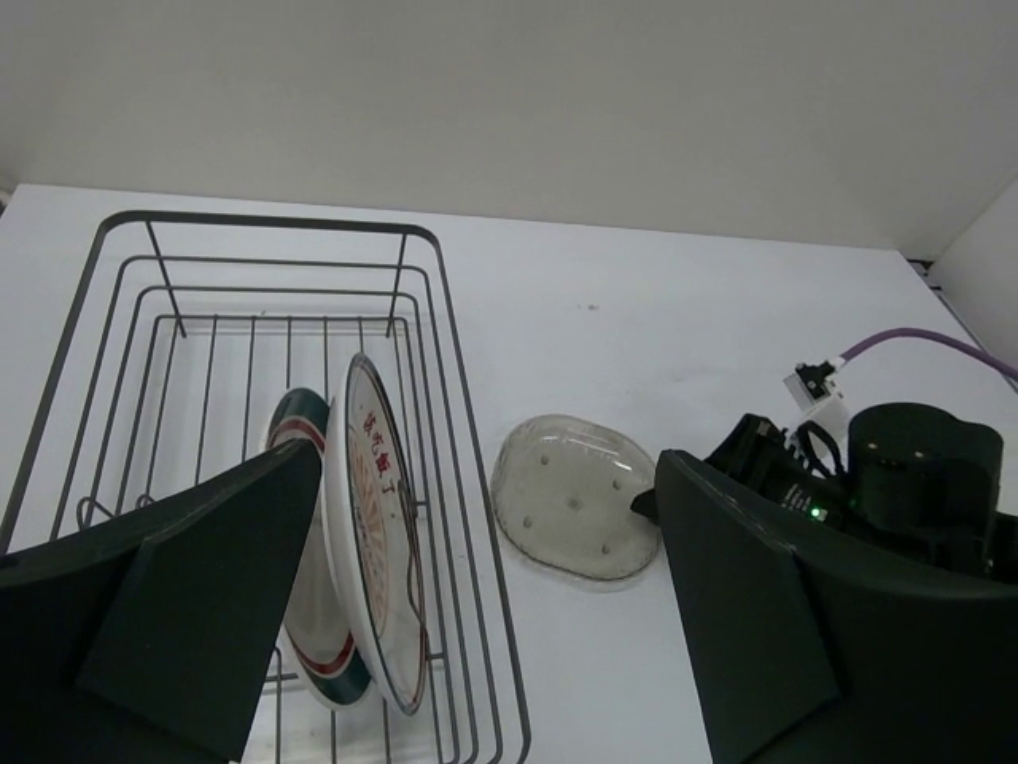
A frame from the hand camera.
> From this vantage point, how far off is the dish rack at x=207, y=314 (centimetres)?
55.3 cm
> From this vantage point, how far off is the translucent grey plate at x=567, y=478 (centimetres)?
52.9 cm
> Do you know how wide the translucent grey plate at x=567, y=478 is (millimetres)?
126 mm
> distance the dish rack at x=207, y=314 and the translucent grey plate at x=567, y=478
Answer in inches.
13.7 in
